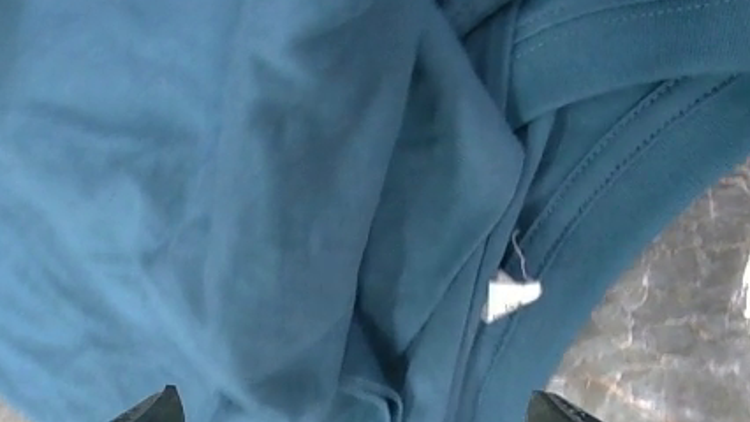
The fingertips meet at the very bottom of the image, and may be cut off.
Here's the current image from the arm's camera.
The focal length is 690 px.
Is the white tag leftward or rightward of the gripper?
right
What distance along the pointing axis separates the jaws from the white tag? Measure in inches.
1.7 inches
